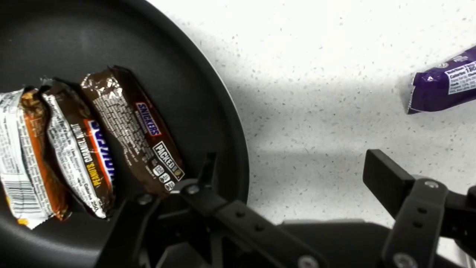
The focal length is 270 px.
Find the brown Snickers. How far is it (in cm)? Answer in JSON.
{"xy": [126, 123], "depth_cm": 20.6}
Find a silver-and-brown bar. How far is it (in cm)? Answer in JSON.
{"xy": [77, 148], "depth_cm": 22.5}
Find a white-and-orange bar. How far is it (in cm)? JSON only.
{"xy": [22, 148], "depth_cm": 21.1}
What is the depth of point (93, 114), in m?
0.231
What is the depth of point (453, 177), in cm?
27.3
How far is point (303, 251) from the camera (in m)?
0.072
